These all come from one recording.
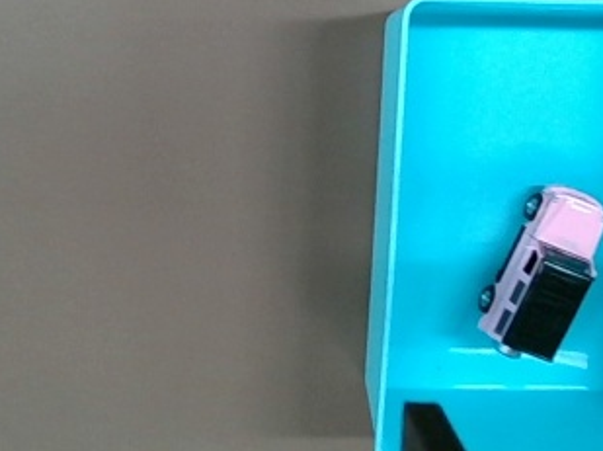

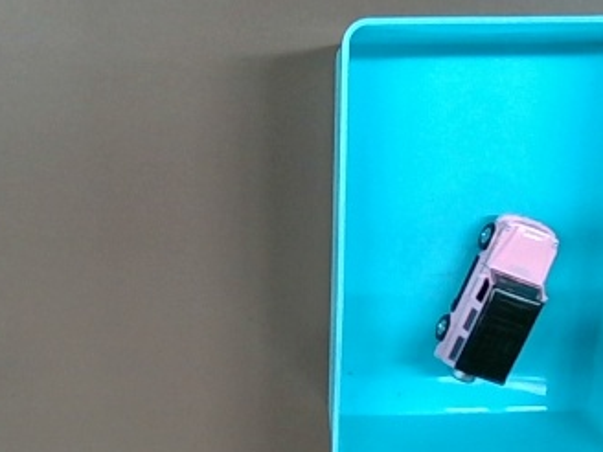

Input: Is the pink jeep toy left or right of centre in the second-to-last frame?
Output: right
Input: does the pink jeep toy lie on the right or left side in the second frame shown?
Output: right
